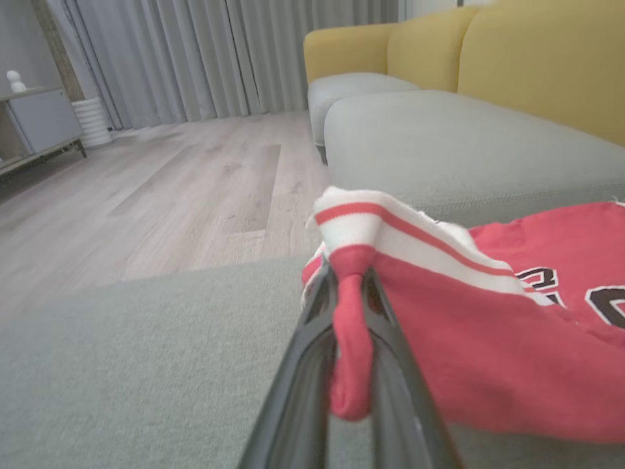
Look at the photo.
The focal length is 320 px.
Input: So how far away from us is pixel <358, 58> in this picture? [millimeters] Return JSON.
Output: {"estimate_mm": 2375}
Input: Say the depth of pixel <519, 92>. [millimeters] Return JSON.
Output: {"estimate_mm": 937}
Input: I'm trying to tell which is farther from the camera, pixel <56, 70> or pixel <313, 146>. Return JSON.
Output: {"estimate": "pixel <56, 70>"}
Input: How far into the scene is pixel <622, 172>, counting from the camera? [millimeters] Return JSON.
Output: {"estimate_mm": 462}
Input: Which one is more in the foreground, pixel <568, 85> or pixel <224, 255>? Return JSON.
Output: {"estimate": "pixel <568, 85>"}
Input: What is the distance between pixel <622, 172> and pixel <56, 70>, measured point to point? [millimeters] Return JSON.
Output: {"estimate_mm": 3562}
